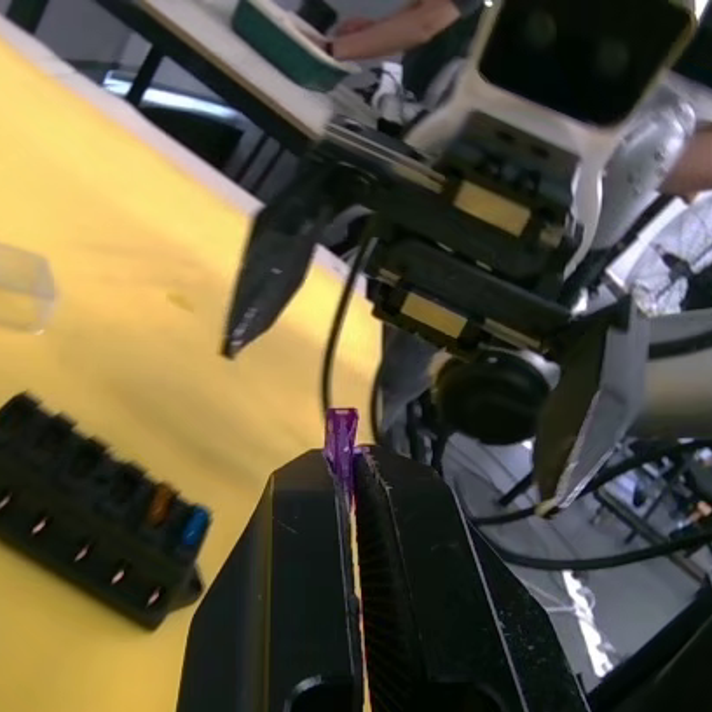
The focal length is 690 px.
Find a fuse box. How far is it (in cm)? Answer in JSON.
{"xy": [63, 506], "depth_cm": 23.1}
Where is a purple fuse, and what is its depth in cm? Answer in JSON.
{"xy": [339, 430], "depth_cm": 10.1}
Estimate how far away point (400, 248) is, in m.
0.197
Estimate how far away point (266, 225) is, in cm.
18.8
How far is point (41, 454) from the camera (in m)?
0.235
